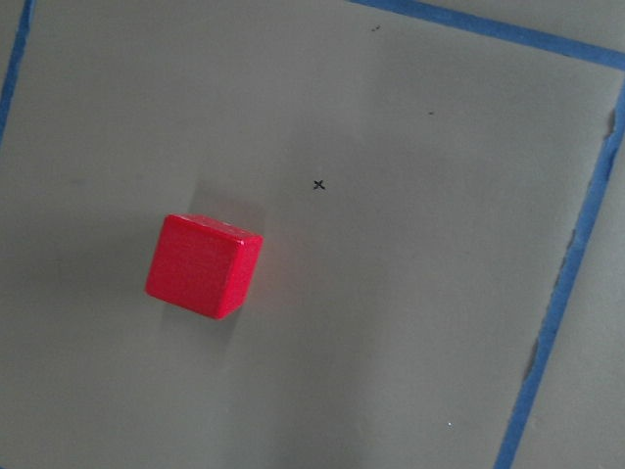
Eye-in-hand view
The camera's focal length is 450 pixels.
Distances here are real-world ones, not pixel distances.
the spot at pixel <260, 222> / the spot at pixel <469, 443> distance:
20.1 cm.
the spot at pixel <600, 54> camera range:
27.6 cm.
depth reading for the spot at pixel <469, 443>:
29.6 cm.
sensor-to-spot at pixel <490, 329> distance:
29.1 cm.
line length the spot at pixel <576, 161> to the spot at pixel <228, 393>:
27.4 cm.
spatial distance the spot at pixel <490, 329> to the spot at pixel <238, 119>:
21.6 cm.
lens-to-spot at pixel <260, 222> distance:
30.9 cm.
